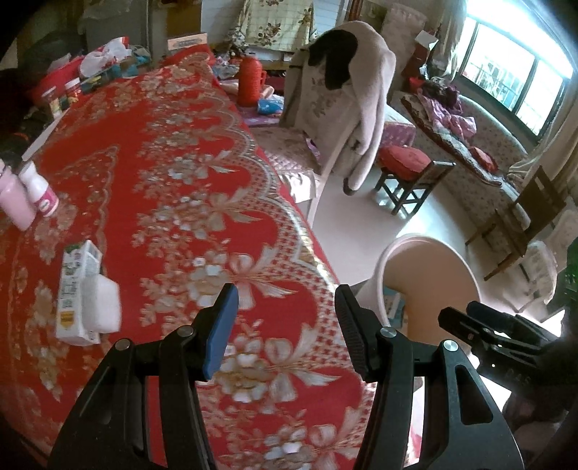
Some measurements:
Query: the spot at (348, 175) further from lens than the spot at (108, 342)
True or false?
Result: true
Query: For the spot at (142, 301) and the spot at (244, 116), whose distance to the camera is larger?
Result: the spot at (244, 116)
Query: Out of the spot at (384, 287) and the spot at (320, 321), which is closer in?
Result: the spot at (320, 321)
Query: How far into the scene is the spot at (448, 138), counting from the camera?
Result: 1.603 meters
